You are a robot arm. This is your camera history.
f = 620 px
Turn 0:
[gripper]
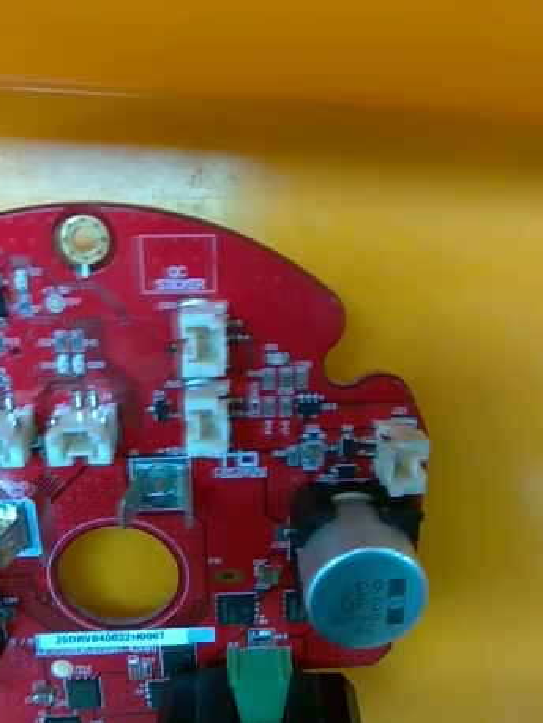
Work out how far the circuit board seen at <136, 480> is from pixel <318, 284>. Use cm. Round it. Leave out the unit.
4
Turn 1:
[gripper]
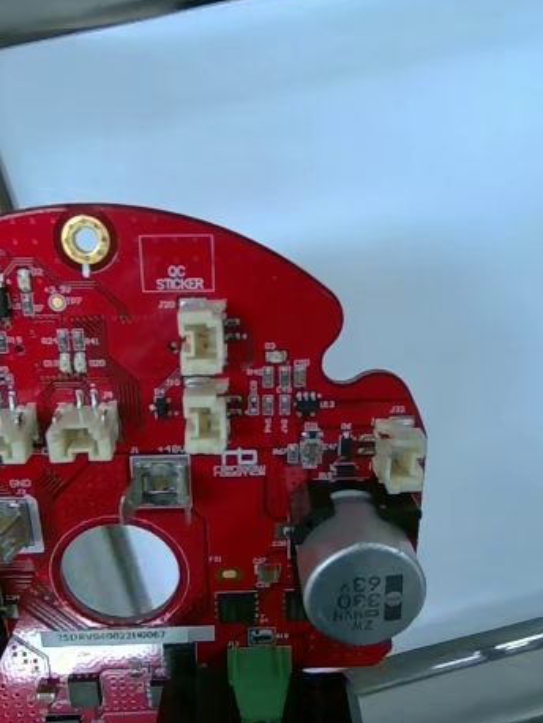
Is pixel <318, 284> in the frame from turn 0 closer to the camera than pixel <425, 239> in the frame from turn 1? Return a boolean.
true
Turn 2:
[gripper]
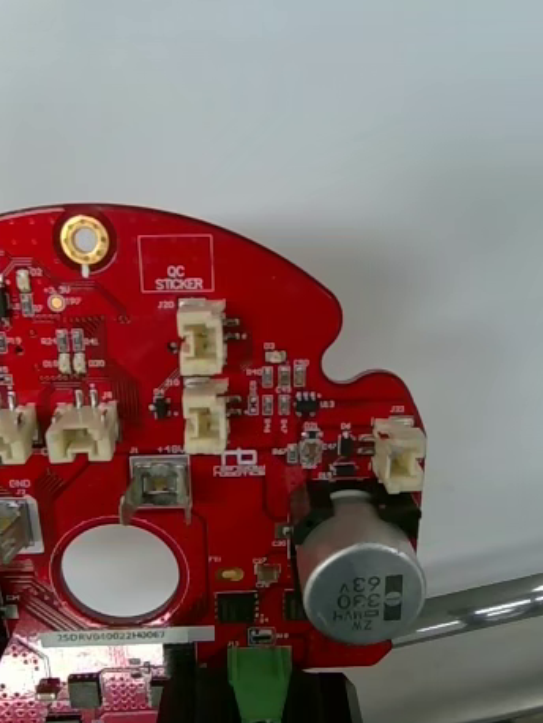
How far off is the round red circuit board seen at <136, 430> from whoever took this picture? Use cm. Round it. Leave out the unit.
10
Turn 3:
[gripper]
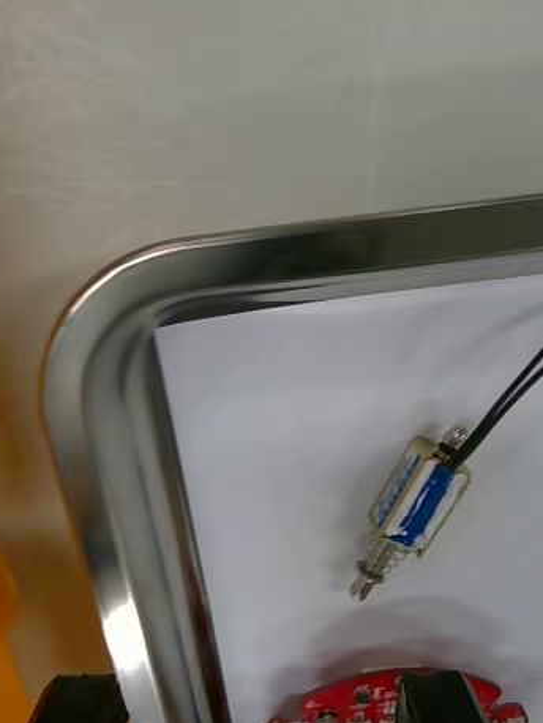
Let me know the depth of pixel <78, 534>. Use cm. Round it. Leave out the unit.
15
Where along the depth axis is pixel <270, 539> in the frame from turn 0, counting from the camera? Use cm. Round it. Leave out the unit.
9
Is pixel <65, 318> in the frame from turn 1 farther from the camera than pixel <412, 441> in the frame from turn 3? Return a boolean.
false
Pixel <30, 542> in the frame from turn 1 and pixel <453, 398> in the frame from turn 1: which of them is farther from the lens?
pixel <453, 398> in the frame from turn 1
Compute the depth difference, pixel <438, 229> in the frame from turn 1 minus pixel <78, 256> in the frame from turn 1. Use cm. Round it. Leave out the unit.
9
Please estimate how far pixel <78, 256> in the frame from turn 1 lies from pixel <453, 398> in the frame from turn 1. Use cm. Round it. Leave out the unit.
14
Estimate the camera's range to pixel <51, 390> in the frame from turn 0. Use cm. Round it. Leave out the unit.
9
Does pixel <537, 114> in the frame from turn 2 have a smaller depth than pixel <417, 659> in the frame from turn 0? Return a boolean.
false
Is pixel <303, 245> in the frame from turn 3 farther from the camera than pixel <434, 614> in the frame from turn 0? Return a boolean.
true
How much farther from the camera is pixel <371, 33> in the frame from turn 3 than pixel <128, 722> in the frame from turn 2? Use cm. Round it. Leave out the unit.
4
